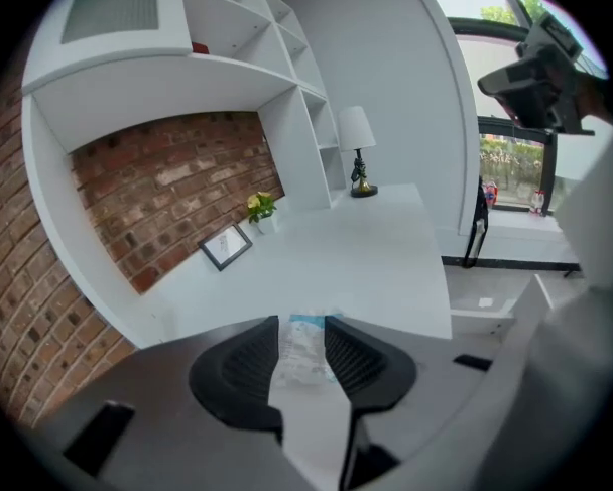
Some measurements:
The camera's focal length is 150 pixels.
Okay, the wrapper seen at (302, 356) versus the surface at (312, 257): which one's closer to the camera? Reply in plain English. The wrapper seen at (302, 356) and the surface at (312, 257) differ in depth, and the closer of them is the wrapper seen at (302, 356).
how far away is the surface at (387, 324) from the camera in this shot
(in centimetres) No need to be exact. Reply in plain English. Judging by eye, the surface at (387, 324) is 20 cm from the camera.
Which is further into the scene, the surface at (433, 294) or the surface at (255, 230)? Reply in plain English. Depth comparison of the surface at (433, 294) and the surface at (255, 230): the farther is the surface at (255, 230).
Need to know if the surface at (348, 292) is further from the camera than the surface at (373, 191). No
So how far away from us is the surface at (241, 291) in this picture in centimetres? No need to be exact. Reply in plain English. The distance from the camera to the surface at (241, 291) is 34 cm.
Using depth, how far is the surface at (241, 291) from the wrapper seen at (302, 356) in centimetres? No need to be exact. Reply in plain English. Straight-line distance, the surface at (241, 291) to the wrapper seen at (302, 356): 22 cm.
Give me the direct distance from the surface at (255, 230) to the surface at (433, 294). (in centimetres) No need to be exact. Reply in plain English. The distance of the surface at (255, 230) from the surface at (433, 294) is about 57 cm.
